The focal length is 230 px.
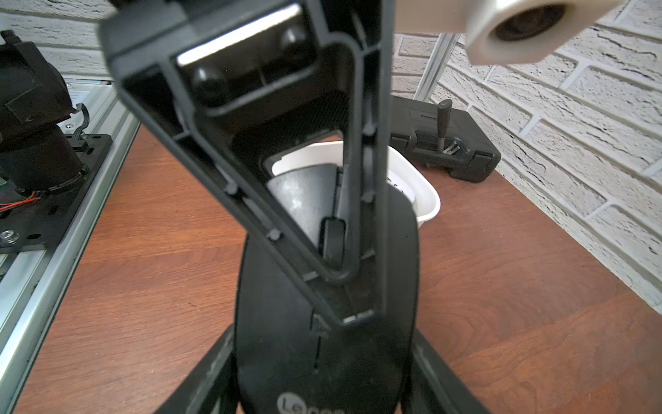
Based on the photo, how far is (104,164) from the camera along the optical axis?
0.33 m

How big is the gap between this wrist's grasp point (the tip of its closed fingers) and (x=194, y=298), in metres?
0.19

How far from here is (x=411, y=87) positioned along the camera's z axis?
0.72 meters

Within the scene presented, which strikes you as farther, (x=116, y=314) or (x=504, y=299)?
(x=504, y=299)

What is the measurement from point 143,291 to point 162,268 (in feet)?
0.08

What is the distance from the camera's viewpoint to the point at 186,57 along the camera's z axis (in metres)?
0.05

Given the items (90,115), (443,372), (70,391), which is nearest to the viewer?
(443,372)

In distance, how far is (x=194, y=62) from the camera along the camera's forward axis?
1.95 inches

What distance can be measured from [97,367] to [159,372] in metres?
0.05

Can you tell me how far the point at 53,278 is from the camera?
224 millimetres

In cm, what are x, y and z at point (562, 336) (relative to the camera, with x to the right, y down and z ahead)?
(28.2, 14.3, 26.8)

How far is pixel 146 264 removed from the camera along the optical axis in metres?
0.25

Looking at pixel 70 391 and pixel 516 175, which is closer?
pixel 70 391

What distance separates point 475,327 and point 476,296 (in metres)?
0.04

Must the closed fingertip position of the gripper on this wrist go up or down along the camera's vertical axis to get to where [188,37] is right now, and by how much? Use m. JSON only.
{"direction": "up", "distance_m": 0.083}

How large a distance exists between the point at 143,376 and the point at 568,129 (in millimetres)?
679

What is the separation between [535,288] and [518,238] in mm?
85

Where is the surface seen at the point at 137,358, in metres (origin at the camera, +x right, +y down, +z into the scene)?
(-0.153, 0.122, 0.195)

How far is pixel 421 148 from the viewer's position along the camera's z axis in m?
0.43

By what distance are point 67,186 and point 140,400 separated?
252 mm

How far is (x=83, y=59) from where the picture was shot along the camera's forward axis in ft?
1.56

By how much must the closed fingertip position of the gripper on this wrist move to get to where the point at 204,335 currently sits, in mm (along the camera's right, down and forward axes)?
(-106, 62, 118)

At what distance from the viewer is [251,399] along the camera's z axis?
2.95 inches

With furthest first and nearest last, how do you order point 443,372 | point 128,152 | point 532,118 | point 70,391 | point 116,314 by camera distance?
point 532,118, point 128,152, point 116,314, point 70,391, point 443,372

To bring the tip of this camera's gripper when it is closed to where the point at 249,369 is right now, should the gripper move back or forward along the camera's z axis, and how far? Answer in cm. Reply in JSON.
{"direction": "back", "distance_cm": 2.0}

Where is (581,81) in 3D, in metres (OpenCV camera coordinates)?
(0.448, -0.195, 0.396)

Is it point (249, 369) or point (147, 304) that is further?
point (147, 304)
